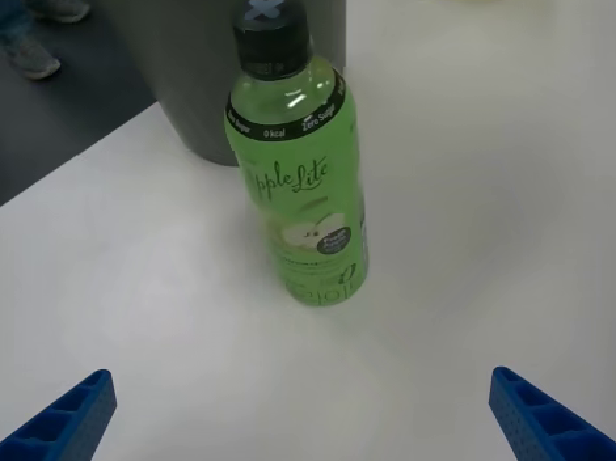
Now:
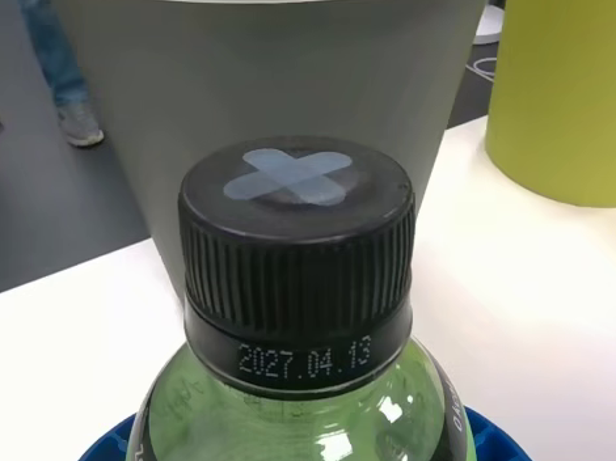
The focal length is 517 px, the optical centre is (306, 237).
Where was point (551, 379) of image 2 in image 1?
[468, 127]
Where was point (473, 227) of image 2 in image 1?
[401, 36]
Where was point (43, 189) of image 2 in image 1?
[20, 128]
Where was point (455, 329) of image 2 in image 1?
[396, 112]
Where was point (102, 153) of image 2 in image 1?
[65, 77]
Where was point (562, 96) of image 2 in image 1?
out of view
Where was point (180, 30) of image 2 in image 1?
out of view
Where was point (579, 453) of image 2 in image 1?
[490, 167]
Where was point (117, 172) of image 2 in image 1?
[84, 95]
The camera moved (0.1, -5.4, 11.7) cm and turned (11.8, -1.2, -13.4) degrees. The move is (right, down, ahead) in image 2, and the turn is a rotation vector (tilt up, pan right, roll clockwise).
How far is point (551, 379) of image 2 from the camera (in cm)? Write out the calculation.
Match in image 1: (468, 127)
Lens distortion: small
Corrected for the turn = (468, 127) rotated by (-11.8, 1.2, 13.4) degrees = (486, 275)
Disparity in y = 275 - 379 = -104 px
Pixels from centre = 275 - 237 = 38 px
Depth = (focal length * move down - pixels from centre * move ahead) / disparity = (517 * (-5.4) - 38 * 11.7) / (-104) = (-2791.8 - 444.6) / (-104) = -3236.4 / (-104) = 31.1 cm
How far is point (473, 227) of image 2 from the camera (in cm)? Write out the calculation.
Match in image 1: (401, 36)
Lens distortion: small
Corrected for the turn = (401, 36) rotated by (-11.8, 1.2, 13.4) degrees = (437, 176)
Disparity in y = 176 - 227 = -51 px
Pixels from centre = 176 - 237 = -61 px
Depth = (focal length * move down - pixels from centre * move ahead) / disparity = (517 * (-5.4) - (-61) * 11.7) / (-51) = (-2791.8 - (-713.7)) / (-51) = -2078.1 / (-51) = 40.7 cm
